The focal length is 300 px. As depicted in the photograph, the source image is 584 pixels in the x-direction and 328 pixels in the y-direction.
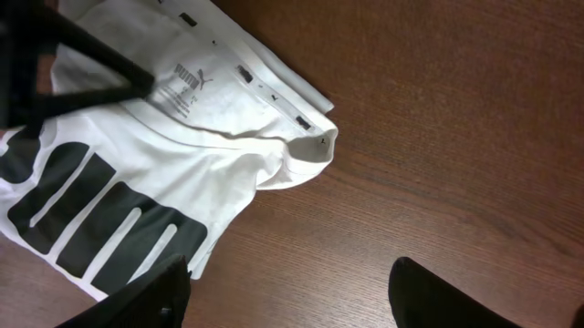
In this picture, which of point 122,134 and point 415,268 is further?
point 122,134

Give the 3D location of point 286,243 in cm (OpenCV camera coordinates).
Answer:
(-0.3, 7.1, 26.2)

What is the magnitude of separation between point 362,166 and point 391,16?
0.420 ft

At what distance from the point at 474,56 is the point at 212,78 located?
8.60 inches

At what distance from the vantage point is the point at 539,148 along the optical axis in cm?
25.5

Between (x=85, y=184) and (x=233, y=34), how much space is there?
16.0cm

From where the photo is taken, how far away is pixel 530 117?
25.3cm

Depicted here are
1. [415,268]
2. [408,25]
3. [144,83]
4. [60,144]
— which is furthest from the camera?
[408,25]

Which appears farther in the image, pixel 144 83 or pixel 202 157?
pixel 202 157

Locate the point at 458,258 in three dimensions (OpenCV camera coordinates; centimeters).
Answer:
(15.1, 8.5, 26.2)

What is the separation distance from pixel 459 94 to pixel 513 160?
7.6 cm

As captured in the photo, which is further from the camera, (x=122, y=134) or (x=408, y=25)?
(x=408, y=25)

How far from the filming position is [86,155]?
223mm

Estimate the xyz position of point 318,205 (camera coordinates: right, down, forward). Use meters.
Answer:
(0.026, 0.037, 0.259)

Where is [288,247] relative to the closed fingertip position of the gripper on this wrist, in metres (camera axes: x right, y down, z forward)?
(0.000, 0.040, 0.167)

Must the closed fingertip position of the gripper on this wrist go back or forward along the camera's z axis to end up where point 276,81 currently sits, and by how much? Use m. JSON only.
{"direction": "forward", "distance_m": 0.126}

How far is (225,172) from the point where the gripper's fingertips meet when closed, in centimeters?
14.6

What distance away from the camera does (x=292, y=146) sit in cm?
22.9

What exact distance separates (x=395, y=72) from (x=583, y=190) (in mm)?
196

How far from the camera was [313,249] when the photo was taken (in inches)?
10.31

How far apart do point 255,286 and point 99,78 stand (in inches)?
8.15

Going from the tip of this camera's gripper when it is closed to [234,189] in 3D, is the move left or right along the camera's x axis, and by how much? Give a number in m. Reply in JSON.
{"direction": "left", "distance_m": 0.043}

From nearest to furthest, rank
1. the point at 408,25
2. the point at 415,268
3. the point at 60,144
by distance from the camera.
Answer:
the point at 415,268, the point at 60,144, the point at 408,25

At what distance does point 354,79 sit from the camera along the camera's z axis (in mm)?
251

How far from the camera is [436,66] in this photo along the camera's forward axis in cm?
25.0

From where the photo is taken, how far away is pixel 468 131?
0.25 m

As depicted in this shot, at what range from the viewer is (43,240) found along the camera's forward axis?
0.23 metres
